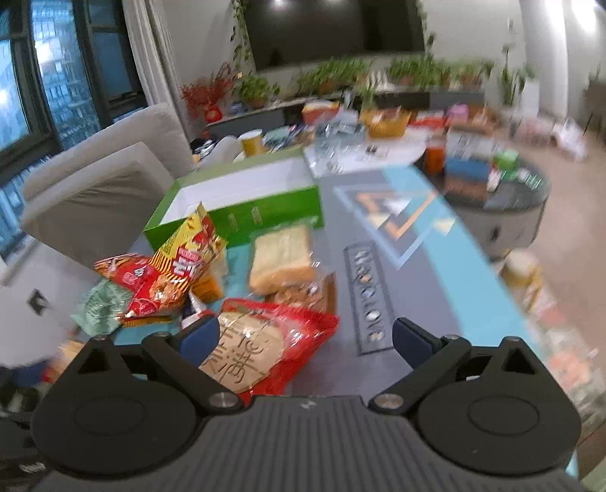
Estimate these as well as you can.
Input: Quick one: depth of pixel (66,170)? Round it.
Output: 47 centimeters from the camera.
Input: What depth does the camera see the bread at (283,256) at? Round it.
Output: 28 centimeters, roughly.
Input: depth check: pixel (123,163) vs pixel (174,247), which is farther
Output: Pixel (123,163) is the more distant one.
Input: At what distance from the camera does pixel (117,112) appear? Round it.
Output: Pixel (117,112) sits about 145 centimeters away.
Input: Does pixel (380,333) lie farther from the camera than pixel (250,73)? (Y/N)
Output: N
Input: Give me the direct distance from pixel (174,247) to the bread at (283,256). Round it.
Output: Approximately 11 centimeters.
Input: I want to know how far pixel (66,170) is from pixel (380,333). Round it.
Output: The distance is about 71 centimeters.
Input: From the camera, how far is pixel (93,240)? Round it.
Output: Roughly 60 centimeters.
